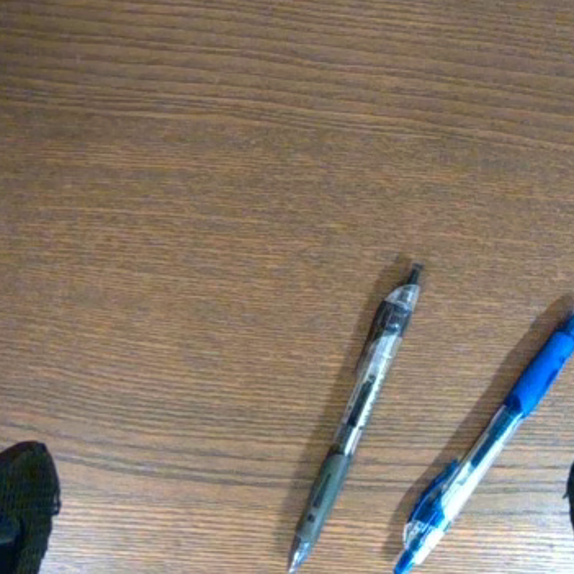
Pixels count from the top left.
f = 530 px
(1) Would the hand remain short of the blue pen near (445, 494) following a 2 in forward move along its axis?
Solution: yes
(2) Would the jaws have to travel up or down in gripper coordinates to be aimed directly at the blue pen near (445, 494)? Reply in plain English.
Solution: In the gripper's frame, the vertical direction toward the blue pen near (445, 494) is down.
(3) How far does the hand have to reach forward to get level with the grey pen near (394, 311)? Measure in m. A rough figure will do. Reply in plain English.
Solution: Projected onto the approach axis, the distance from the fingertips to the grey pen near (394, 311) comes to 0.13 m.
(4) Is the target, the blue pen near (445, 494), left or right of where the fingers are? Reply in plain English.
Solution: To grasp the blue pen near (445, 494), the jaws have to slide right.
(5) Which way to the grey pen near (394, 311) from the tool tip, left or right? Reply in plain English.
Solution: To bring the tool in line with the grey pen near (394, 311), nudge it right.
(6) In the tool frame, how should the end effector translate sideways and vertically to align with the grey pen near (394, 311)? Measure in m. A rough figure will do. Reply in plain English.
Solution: The alignment correction needed for the grey pen near (394, 311) in gripper coordinates is 0.03 m right and 0.04 m down.
